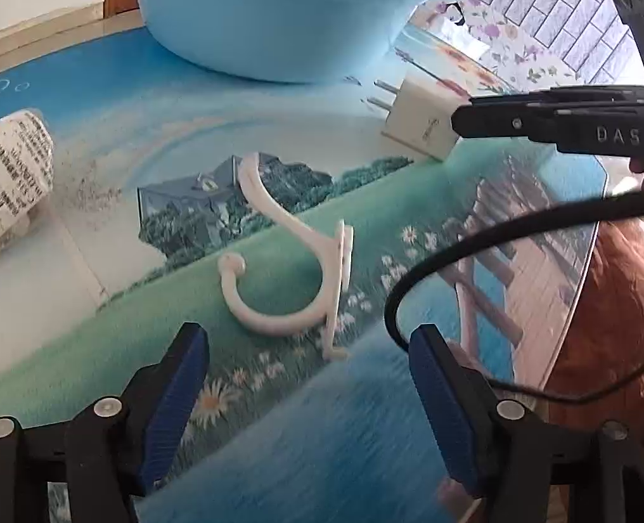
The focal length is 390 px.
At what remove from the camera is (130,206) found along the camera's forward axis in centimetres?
15.0

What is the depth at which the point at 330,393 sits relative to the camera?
129 millimetres

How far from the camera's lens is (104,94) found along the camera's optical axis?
18.8 centimetres

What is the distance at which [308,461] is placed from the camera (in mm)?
113

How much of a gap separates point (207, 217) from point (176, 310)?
4.5 centimetres

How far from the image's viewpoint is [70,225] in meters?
0.136

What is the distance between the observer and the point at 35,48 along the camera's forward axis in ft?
3.292

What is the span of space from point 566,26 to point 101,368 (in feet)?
5.493

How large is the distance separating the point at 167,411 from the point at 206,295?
63 mm

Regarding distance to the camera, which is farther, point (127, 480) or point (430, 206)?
point (430, 206)

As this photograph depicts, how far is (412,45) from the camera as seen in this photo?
35.5cm

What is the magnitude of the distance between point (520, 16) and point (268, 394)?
165.5cm

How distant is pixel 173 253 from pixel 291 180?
0.225 ft

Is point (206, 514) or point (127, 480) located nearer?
point (127, 480)

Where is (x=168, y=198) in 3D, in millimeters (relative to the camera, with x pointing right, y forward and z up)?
(-66, 158, 27)

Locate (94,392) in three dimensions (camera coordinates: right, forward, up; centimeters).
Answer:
(-7.3, 10.6, -4.4)

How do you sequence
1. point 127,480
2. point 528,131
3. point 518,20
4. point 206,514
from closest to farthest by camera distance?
1. point 127,480
2. point 206,514
3. point 528,131
4. point 518,20

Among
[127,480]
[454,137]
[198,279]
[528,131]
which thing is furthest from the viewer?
[454,137]

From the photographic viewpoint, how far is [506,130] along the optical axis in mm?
179

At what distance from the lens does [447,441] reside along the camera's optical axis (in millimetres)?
82

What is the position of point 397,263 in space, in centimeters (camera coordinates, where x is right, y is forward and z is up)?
(3.4, 17.0, -0.1)

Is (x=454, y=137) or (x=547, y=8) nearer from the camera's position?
(x=454, y=137)

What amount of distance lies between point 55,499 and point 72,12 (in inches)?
67.65
